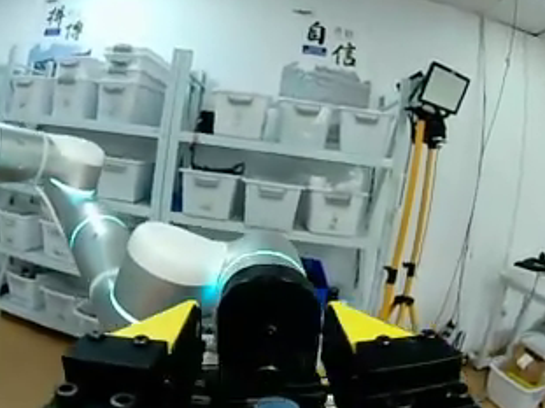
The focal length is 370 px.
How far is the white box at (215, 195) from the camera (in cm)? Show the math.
True span ≈ 25.4 cm
Opposite edges: (183, 191), (234, 198)
Span in pixels = √((234 − 183)² + (198 − 191)²) = 51 px
Depth = focal length × true span / span in pixels = 370 × 25.4 / 51 = 184.3 cm
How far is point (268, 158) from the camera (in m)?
2.257
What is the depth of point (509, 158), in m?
2.351
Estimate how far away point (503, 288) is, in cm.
215.2
